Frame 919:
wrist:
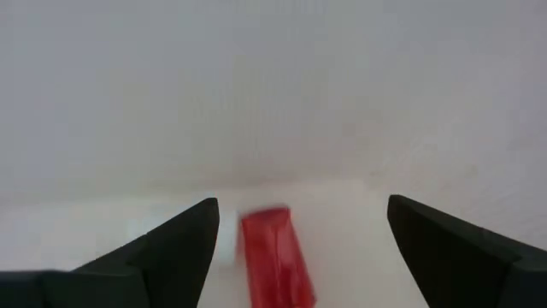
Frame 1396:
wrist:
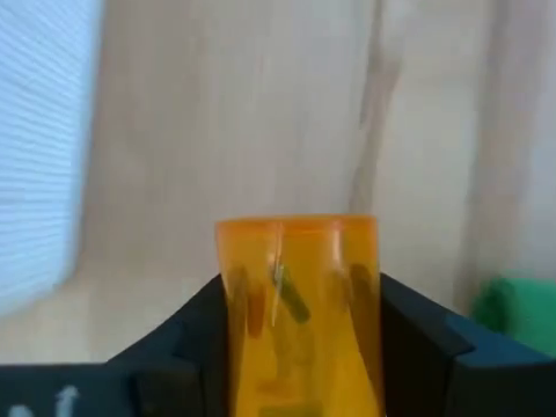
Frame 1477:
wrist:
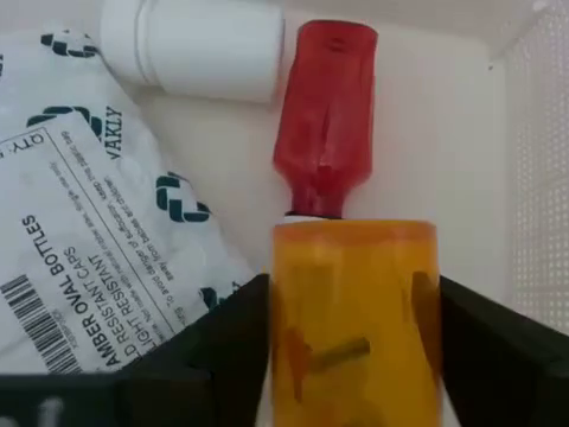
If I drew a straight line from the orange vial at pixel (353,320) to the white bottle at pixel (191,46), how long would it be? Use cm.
12.6
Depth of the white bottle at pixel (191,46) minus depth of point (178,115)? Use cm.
-2.4
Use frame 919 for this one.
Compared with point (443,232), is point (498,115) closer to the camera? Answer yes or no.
no
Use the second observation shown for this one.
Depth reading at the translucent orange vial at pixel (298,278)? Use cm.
7.4
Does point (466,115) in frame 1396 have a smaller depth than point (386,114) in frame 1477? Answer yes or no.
yes
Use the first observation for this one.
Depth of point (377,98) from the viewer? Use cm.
27.3
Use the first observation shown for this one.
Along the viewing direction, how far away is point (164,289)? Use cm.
6.7
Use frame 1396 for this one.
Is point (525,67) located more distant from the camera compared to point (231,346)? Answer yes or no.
yes
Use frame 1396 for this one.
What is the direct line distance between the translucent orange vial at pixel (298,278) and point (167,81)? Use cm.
12.1
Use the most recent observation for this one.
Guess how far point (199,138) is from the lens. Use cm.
17.6
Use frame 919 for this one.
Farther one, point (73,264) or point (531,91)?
point (531,91)
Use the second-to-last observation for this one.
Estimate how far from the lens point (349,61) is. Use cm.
15.2
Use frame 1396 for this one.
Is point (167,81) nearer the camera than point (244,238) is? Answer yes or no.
no
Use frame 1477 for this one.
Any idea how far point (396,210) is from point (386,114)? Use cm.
4.7
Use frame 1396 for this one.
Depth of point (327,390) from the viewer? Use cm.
7.3
